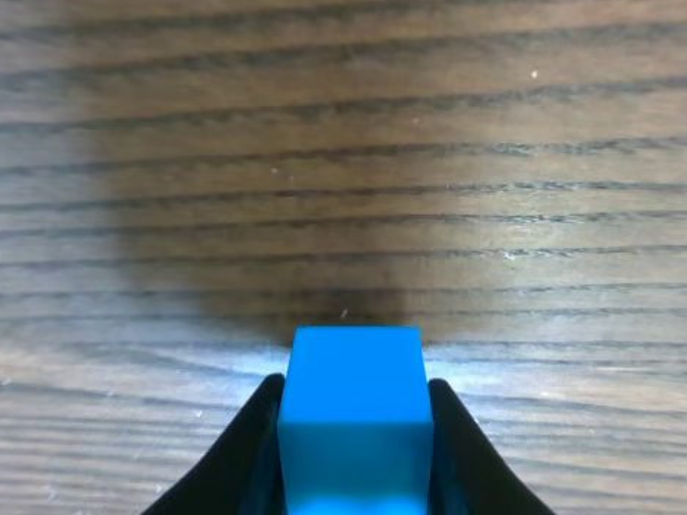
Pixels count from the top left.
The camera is 92 mm above the work surface.
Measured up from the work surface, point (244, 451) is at 44 mm.
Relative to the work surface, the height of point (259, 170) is 0 mm.
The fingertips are 16 mm off the work surface.
